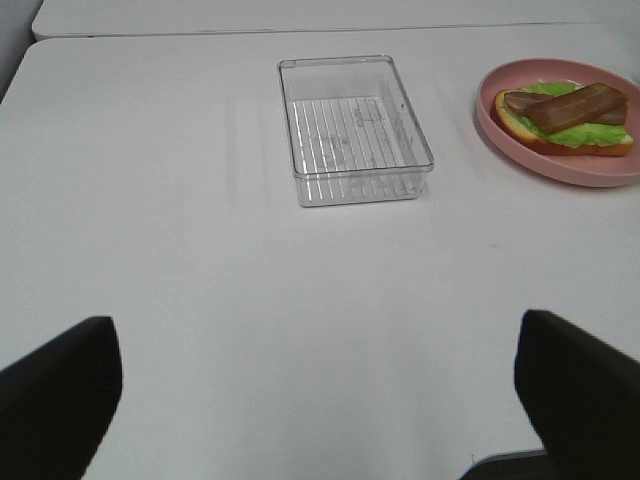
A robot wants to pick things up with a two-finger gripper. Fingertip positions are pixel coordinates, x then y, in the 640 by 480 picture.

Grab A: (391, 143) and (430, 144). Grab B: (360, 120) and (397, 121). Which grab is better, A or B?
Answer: A

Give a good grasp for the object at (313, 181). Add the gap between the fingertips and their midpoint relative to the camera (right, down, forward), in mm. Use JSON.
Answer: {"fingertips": [[378, 119], [415, 100]], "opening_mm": 59, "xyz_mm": [90, -123, 558]}

